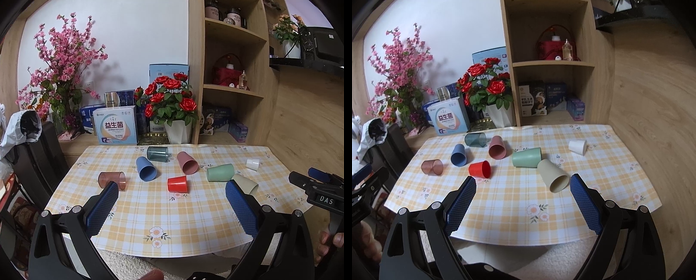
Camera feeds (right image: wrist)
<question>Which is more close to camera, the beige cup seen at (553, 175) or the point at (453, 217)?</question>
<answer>the point at (453, 217)</answer>
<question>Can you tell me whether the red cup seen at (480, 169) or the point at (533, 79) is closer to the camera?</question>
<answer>the red cup seen at (480, 169)</answer>
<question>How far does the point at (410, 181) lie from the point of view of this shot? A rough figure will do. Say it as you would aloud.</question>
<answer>forty-seven centimetres</answer>
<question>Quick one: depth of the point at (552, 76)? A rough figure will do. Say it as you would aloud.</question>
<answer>eighty-six centimetres</answer>
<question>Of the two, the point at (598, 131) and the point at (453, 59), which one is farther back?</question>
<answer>the point at (453, 59)</answer>
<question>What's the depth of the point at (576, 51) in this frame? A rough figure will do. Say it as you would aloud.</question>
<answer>sixty-six centimetres</answer>
